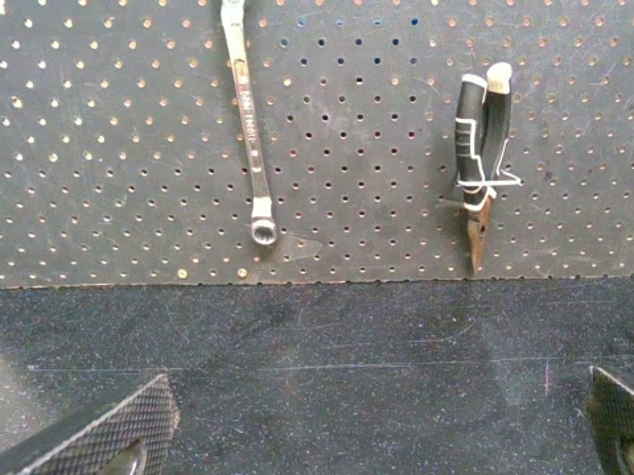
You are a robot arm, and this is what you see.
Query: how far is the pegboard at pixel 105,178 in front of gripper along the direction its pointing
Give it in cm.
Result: About 23.5 centimetres, forward only.
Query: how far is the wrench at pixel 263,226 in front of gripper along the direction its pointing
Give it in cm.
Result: About 23.4 centimetres, forward only.
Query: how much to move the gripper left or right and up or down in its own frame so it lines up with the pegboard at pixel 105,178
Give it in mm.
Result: Move the gripper 224 millimetres left and 33 millimetres down.
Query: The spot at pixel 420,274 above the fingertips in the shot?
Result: Yes.
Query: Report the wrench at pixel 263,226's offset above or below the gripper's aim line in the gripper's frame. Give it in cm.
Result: The up/down offset of the wrench at pixel 263,226 from the tool axis, in gripper coordinates, is 7.0 centimetres down.
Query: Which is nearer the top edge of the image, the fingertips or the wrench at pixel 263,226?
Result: The wrench at pixel 263,226 is nearer the top of the image than the fingertips.
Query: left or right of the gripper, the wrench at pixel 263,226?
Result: Left for the wrench at pixel 263,226.
